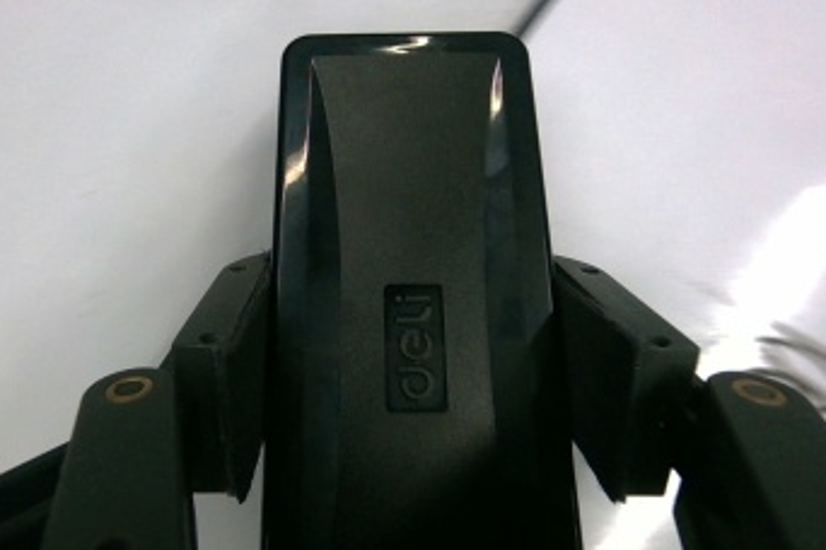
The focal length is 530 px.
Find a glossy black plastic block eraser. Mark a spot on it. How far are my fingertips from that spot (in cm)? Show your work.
Where the fingertips would meet: at (407, 295), depth ≈ 11.4 cm
Glossy black plastic block eraser: at (421, 449), depth ≈ 7.2 cm
Forward = object depth - fingertip depth = 7.2 - 11.4 = -4.2 cm
Right of the fingertips ≈ -0.2 cm
Down from the fingertips ≈ 1.8 cm
Straight-line distance = sqrt(forward^2 + right^2 + down^2) = sqrt((-4.2)^2 + (-0.2)^2 + 1.8^2) = 4.6 cm
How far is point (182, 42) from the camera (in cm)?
15.0
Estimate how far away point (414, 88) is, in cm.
8.8
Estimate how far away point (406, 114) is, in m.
0.087
